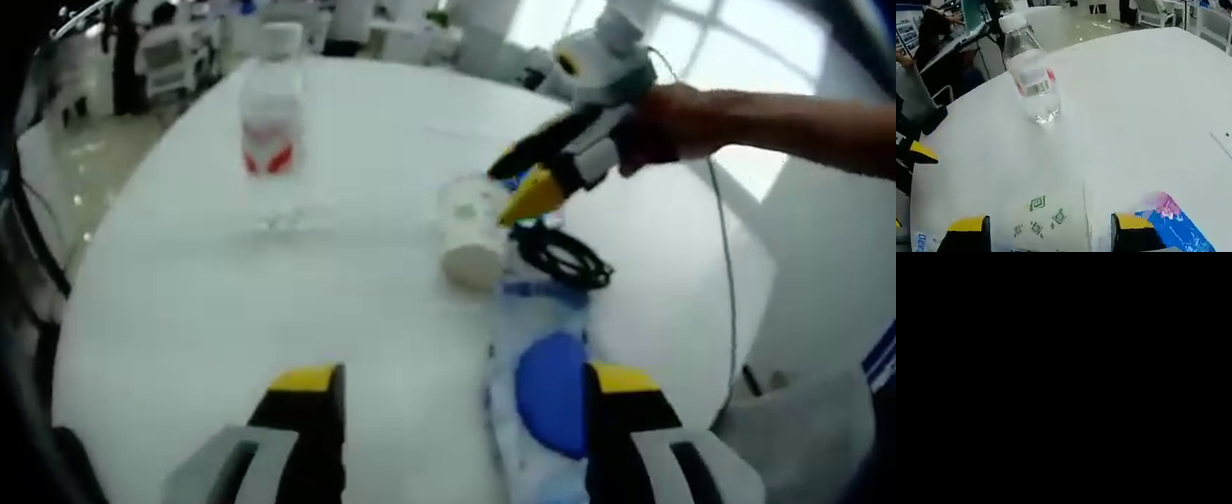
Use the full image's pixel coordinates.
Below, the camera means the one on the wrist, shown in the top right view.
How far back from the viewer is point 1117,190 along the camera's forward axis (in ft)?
0.580

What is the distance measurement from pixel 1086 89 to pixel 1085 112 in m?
0.067

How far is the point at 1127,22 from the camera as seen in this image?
8.804 feet

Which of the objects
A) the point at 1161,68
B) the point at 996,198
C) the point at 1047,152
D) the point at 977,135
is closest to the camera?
the point at 996,198

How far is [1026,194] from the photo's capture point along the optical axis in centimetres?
19.3

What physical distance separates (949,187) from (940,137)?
0.548ft

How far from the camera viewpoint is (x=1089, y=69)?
1.209 ft

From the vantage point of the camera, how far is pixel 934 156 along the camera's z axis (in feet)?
0.570

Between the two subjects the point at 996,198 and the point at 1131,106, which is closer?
the point at 996,198

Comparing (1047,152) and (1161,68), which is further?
(1161,68)

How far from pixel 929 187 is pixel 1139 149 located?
0.369m

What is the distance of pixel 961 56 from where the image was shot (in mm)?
1178

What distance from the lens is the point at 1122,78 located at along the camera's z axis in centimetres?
32.4

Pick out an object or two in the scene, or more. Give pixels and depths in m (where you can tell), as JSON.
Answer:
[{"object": "clear water bottle", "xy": [1030, 70]}, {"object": "grey chair", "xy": [914, 95], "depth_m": 0.291}, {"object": "white paper cup", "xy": [1039, 224], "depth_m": 0.163}, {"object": "round white table", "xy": [1164, 95], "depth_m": 0.272}]

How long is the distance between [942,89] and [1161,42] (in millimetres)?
1477

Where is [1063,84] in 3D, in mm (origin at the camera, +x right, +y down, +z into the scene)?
(-2, -88, 343)

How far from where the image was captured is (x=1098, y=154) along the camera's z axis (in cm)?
21.4

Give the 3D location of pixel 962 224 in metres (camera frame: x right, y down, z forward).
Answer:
(-0.061, 0.059, 0.073)
